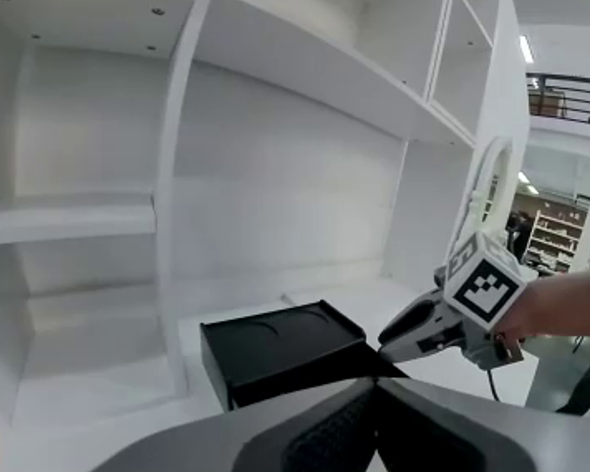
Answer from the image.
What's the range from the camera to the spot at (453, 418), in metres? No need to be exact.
0.05 m
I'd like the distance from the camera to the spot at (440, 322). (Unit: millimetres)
240 mm
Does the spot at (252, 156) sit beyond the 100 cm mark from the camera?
nope
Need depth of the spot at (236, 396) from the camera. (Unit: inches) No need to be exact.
11 in
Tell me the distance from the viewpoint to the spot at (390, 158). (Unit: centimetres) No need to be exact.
74 cm
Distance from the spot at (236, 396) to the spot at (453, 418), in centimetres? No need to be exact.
30 cm
